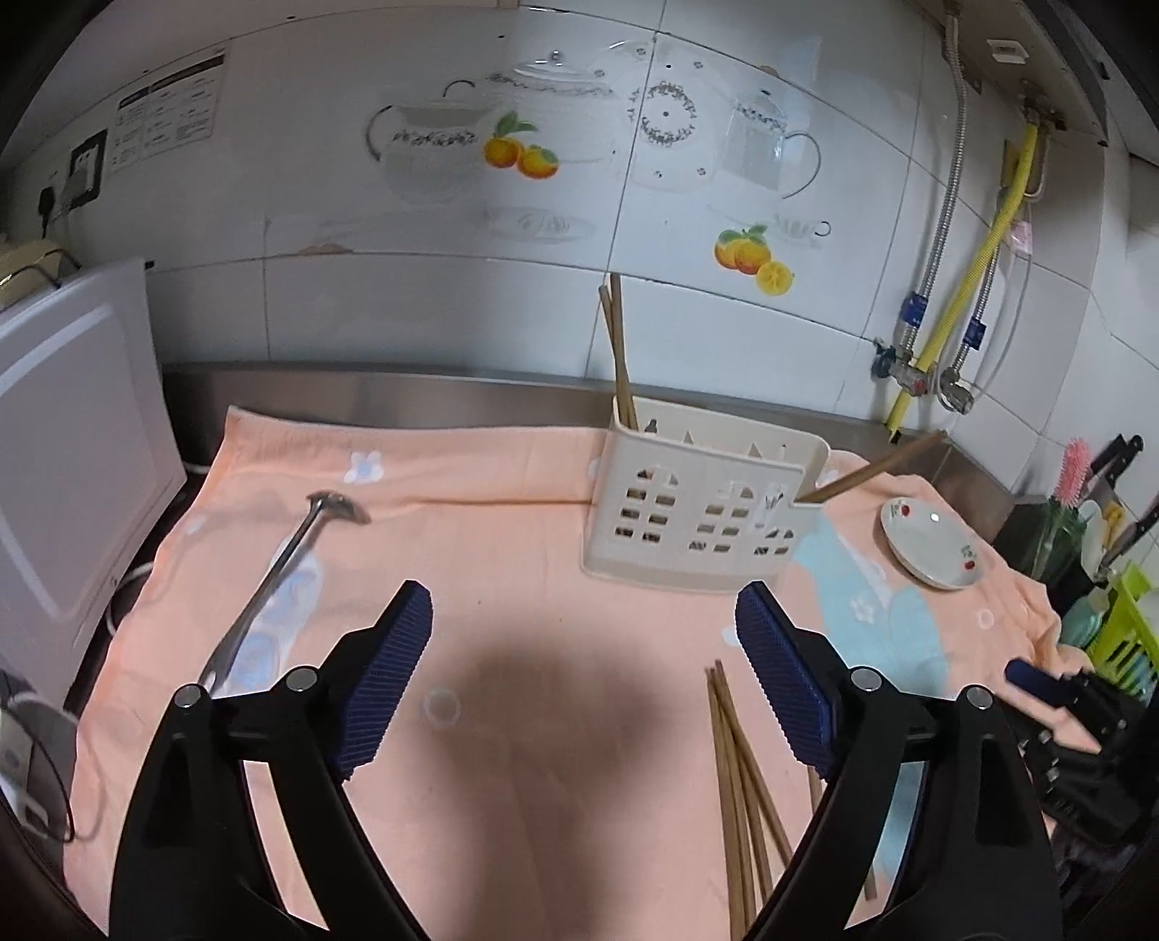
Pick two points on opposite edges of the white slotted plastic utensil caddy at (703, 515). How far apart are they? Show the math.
True size ≈ 15.3 cm
Edges: (690, 589), (723, 415)
Size in pixels = sqrt((723 - 690)^2 + (589 - 415)^2) = 177 px
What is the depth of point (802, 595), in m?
0.397
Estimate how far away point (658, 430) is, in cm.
36.0
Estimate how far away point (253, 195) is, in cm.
26.7
